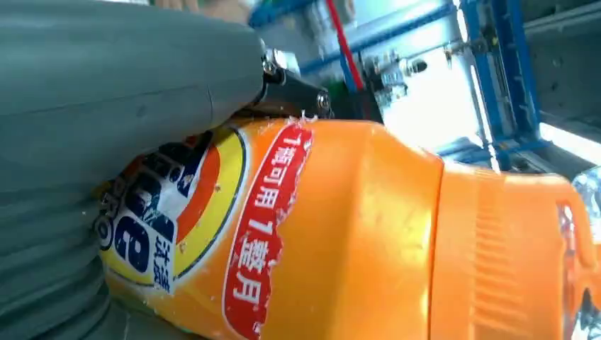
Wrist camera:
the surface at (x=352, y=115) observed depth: 1.87 metres
